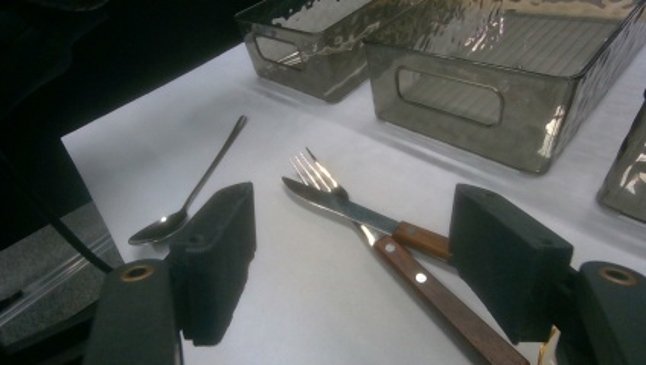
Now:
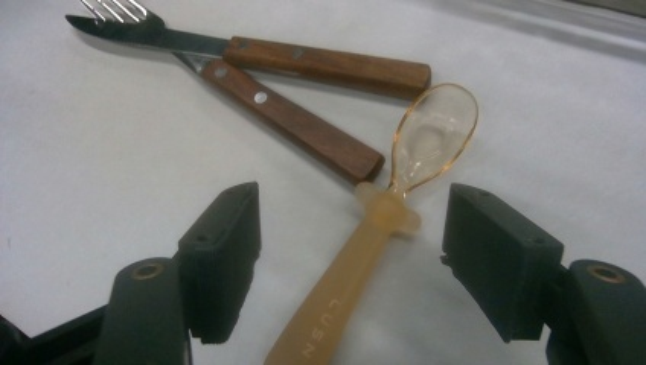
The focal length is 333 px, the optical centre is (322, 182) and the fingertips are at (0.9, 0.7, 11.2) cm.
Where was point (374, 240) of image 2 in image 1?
out of view
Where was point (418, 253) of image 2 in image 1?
out of view
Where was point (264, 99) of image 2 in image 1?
[423, 280]
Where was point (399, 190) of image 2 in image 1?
out of view
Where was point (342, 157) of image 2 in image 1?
[490, 353]
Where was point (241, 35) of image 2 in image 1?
[408, 221]
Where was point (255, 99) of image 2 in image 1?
[416, 278]
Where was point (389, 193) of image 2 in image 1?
out of view
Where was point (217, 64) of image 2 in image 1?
[387, 240]
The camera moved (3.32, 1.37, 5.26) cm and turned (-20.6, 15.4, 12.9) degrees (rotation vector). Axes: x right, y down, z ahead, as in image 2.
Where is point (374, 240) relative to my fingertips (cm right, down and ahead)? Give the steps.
Same point in image 1: out of view, so can't triangulate
Estimated depth ≈ 12.2 cm
Right of the camera = (x − centre x) × depth / focal length = (374 − 322) × 12.2 / 333 = 1.9 cm
Down from the camera = (y − centre y) × depth / focal length = (240 − 182) × 12.2 / 333 = 2.1 cm
Offset = (right, down, depth) − fingertips = (1.9, 2.1, 12.2) − (0.9, 0.7, 11.2) = (1.0, 1.4, 1.0) cm
Between the fingers? maybe
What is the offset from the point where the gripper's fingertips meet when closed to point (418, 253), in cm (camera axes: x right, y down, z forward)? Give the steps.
Same point in image 1: out of view, so can't triangulate
Estimated depth ≈ 12.5 cm
Right of the camera = (x − centre x) × depth / focal length = (418 − 322) × 12.5 / 333 = 3.6 cm
Down from the camera = (y − centre y) × depth / focal length = (253 − 182) × 12.5 / 333 = 2.7 cm
Offset = (right, down, depth) − fingertips = (3.6, 2.7, 12.5) − (0.9, 0.7, 11.2) = (2.7, 2.0, 1.3) cm
Between the fingers? no
